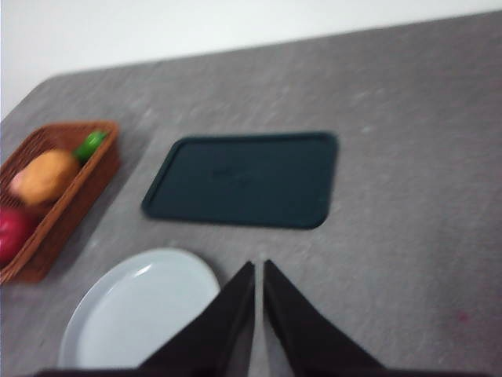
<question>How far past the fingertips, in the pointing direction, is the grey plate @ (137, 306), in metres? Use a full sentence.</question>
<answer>Looking down the gripper's axis, the fingertips are behind the grey plate @ (137, 306) by 0.230 metres.</answer>
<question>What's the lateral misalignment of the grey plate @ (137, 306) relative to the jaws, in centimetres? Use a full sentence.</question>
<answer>The TCP must translate sideways to align with the grey plate @ (137, 306), by 13.9 centimetres to the left.</answer>
